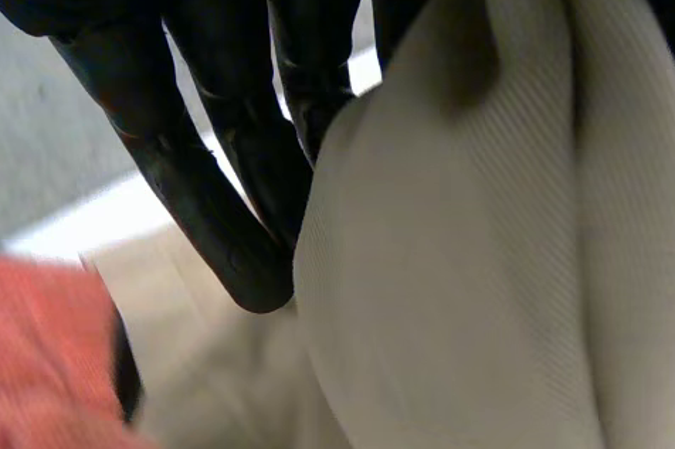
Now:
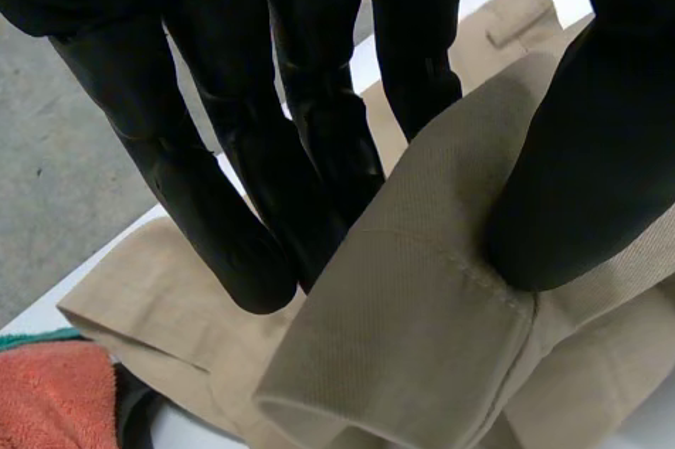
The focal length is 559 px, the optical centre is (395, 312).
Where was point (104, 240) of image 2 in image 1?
[101, 183]
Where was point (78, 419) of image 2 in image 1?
[71, 343]
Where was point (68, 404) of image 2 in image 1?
[60, 322]
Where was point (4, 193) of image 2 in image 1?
out of view
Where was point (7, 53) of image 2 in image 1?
out of view
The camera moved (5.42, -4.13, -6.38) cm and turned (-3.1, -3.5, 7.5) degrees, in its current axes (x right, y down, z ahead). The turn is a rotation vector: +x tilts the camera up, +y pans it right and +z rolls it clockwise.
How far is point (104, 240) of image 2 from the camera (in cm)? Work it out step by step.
Match in image 1: (101, 183)
Lens distortion: small
Without the rotation = (101, 183) rotated by (3.1, 3.5, -7.5) degrees = (124, 192)
Parallax in y = 192 − 240 = -48 px
Pixels from centre = 192 − 312 = -120 px
Depth = (focal length × move down − pixels from centre × move ahead) ÷ parallax = (559 × (-4.13) − (-120) × (-6.38)) ÷ (-48) = (-2308.67 − 765.6) ÷ (-48) = -3074.27 ÷ (-48) = 64.0 cm
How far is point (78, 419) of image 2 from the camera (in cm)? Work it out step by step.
Match in image 1: (71, 343)
Lens distortion: small
Without the rotation = (71, 343) rotated by (3.1, 3.5, -7.5) degrees = (121, 351)
Parallax in y = 351 − 419 = -68 px
Pixels from centre = 351 − 312 = 39 px
Depth = (focal length × move down − pixels from centre × move ahead) ÷ parallax = (559 × (-4.13) − 39 × (-6.38)) ÷ (-68) = (-2308.67 − (-248.82)) ÷ (-68) = -2059.85 ÷ (-68) = 30.3 cm
